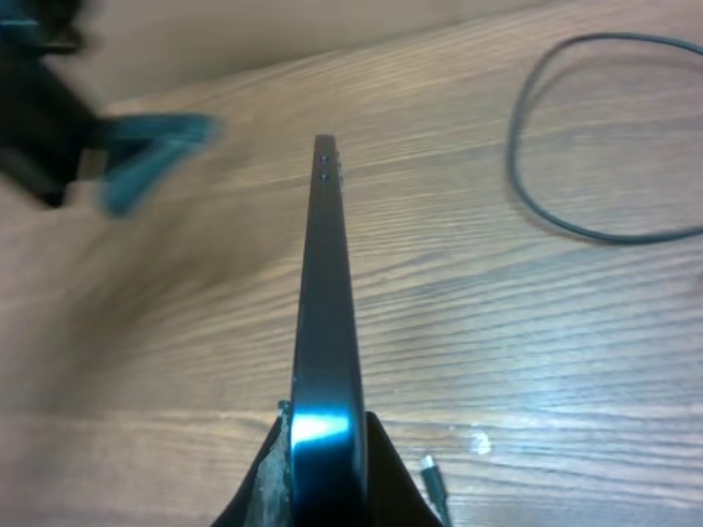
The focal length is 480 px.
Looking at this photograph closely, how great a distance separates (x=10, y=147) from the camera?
0.22m

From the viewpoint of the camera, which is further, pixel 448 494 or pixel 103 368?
pixel 103 368

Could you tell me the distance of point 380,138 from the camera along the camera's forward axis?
43.9 cm

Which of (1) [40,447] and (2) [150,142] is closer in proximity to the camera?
(2) [150,142]

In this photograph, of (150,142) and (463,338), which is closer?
(150,142)

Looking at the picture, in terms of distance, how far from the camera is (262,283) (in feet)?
1.33

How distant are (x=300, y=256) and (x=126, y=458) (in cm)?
21.3

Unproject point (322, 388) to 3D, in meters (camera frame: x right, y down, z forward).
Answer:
(-0.004, 0.019, 0.071)

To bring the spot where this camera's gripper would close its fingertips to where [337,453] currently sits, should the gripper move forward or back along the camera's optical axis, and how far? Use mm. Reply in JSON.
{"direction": "back", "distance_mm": 31}

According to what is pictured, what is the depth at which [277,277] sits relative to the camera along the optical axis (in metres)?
0.41

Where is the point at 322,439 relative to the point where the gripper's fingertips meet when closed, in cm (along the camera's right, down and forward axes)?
(-0.2, -1.0, -3.0)

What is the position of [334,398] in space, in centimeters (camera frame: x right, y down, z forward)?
(-0.2, 2.0, 6.9)

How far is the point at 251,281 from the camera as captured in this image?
1.347 feet

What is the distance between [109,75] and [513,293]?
1.703 feet

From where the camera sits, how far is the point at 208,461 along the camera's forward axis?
352 mm

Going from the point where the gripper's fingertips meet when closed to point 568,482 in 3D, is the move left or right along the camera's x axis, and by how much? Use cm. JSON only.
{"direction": "right", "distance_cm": 13.2}

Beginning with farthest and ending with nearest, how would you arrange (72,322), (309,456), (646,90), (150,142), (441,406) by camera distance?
(72,322) > (646,90) > (441,406) > (150,142) > (309,456)

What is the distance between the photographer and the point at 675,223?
33.2cm

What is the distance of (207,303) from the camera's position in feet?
1.36

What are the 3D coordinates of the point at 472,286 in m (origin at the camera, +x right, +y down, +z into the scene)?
(0.089, 0.017, 0.354)

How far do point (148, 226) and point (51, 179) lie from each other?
0.774ft

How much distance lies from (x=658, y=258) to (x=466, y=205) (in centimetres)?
13.8

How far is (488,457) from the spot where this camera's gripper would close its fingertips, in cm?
24.3

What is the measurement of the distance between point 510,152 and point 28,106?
1.097 feet

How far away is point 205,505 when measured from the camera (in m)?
0.34

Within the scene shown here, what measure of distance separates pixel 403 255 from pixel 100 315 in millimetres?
290

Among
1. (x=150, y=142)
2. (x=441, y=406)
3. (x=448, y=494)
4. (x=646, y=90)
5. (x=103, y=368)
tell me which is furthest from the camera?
(x=103, y=368)
